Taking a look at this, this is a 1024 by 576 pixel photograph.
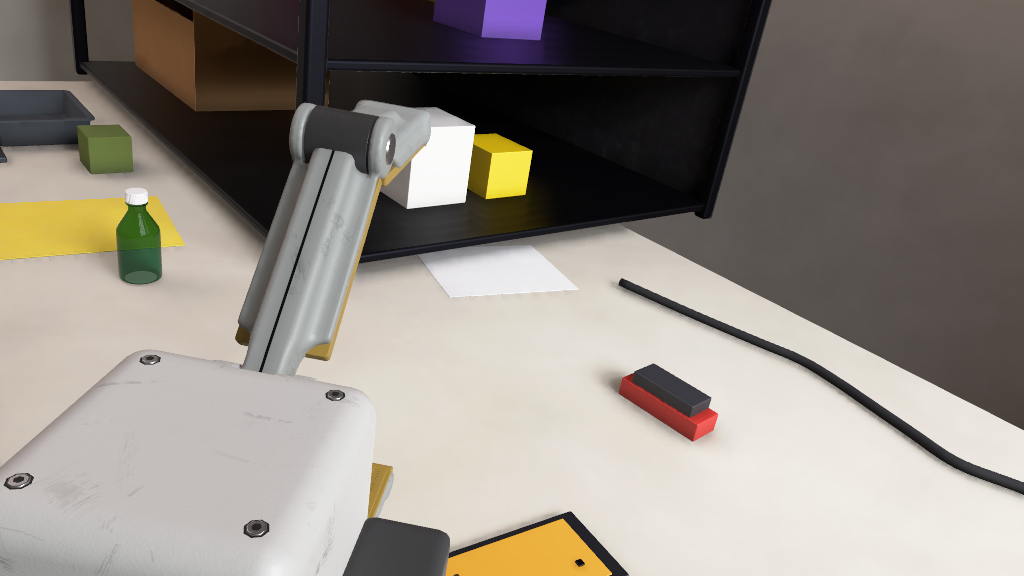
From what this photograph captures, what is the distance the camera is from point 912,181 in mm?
2613

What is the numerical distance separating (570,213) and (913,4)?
167.1 centimetres

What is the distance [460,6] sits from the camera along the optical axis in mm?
1590

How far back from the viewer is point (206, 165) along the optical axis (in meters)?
1.568

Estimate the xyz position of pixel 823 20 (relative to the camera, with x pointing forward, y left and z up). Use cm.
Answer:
(276.3, -112.1, 96.3)

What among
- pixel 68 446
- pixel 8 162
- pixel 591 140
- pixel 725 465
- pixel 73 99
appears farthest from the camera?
pixel 591 140

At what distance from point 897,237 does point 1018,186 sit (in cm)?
40.3

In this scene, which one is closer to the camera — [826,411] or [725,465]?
[725,465]

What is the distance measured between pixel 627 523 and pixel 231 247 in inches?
33.22

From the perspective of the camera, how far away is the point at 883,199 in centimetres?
269.9

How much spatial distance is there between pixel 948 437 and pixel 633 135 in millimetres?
1140

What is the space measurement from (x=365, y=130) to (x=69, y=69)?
10.022 feet

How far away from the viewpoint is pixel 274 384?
16.8 cm

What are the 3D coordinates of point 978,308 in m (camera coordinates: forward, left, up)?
(2.516, -1.529, -0.067)

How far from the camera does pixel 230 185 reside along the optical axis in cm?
148.6

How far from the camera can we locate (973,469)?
102.5 centimetres

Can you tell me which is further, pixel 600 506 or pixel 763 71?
pixel 763 71

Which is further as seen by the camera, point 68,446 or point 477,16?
point 477,16

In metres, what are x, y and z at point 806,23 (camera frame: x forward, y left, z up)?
(2.813, -1.079, 0.969)

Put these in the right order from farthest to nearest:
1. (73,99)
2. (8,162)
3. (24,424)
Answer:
(73,99), (8,162), (24,424)

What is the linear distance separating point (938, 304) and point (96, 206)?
2.528 m

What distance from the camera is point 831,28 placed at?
2.745 m

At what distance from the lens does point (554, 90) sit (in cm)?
222.3
